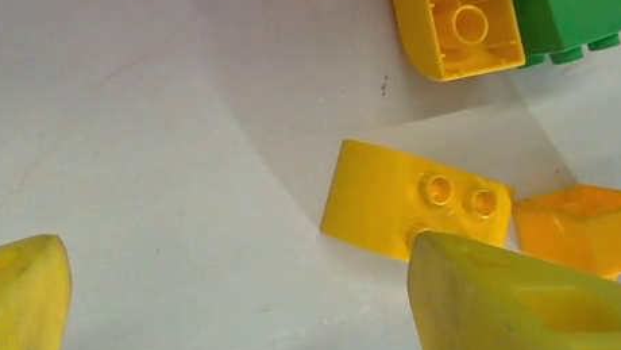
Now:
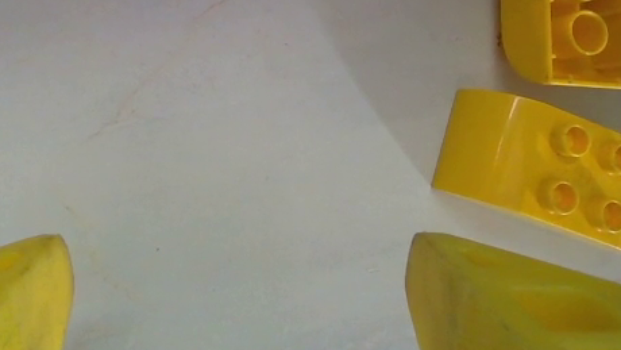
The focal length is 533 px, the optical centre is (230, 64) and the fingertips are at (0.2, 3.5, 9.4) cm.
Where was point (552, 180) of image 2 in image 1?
[419, 226]
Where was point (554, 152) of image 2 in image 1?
[421, 200]
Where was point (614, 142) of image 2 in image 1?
[475, 189]
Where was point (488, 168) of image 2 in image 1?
[365, 216]
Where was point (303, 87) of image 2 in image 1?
[197, 147]
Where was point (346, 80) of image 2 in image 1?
[238, 138]
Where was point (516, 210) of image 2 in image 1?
[387, 254]
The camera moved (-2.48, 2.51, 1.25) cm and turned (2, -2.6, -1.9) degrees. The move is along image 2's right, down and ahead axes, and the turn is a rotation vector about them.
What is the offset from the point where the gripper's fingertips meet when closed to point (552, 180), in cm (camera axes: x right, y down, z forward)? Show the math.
Same point in image 1: (419, 226)
Lens distortion: small
Corrected for the turn = (419, 226) rotated by (-2, 2.6, 1.9) degrees = (443, 256)
Shift in x = 443 - 552 = -109 px
Pixels from centre = 443 - 230 = 213 px
Depth = (focal length * move right - pixels from centre * move ahead) / shift = (533 * (-2.48) - 213 * 1.25) / (-109) = (-1321.84 - 266.25) / (-109) = -1588.09 / (-109) = 14.6 cm
Right of the camera = (x - centre x) * depth / focal length = (552 - 230) * 14.6 / 533 = 8.8 cm
Down from the camera = (y - centre y) * depth / focal length = (180 - 64) * 14.6 / 533 = 3.2 cm
Offset = (right, down, depth) - fingertips = (8.8, 3.2, 14.6) - (0.2, 3.5, 9.4) = (8.6, -0.3, 5.2) cm
Between the fingers? no
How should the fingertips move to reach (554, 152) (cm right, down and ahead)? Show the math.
Same point in image 1: (421, 200)
Lens distortion: small
Corrected for the turn = (421, 200) rotated by (-2, 2.6, 1.9) degrees = (446, 229)
Shift in x = 446 - 554 = -108 px
Pixels from centre = 446 - 230 = 216 px
Depth = (focal length * move right - pixels from centre * move ahead) / shift = (533 * (-2.48) - 216 * 1.25) / (-108) = (-1321.84 - 270) / (-108) = -1591.84 / (-108) = 14.7 cm
Right of the camera = (x - centre x) * depth / focal length = (554 - 230) * 14.7 / 533 = 8.9 cm
Down from the camera = (y - centre y) * depth / focal length = (152 - 64) * 14.7 / 533 = 2.4 cm
Offset = (right, down, depth) - fingertips = (8.9, 2.4, 14.7) - (0.2, 3.5, 9.4) = (8.7, -1.1, 5.3) cm
Between the fingers? no
